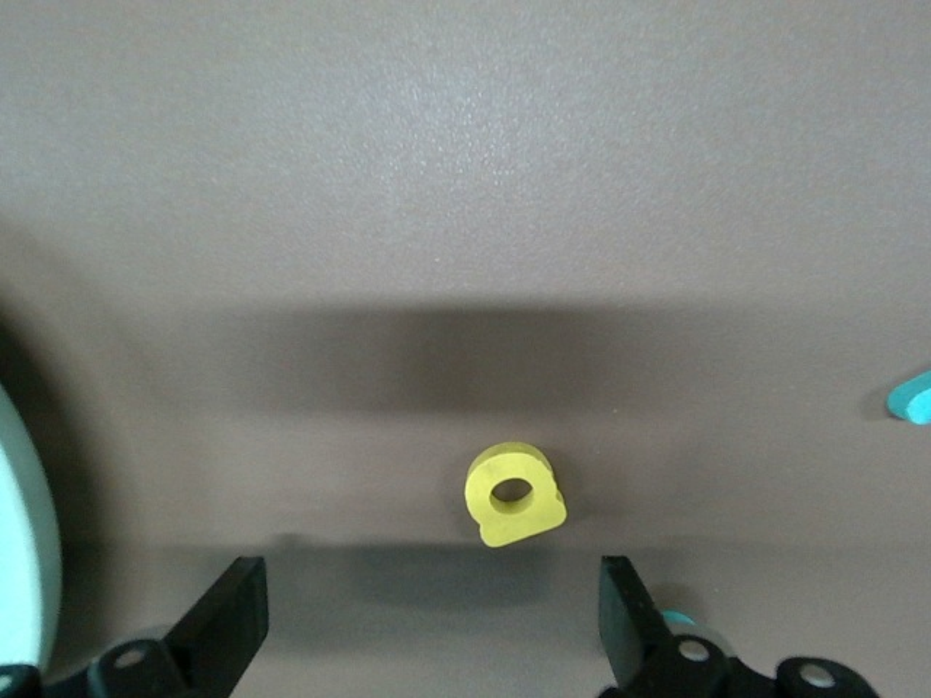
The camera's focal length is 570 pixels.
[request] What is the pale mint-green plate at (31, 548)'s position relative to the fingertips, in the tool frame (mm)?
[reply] left 93, up 19, back 30
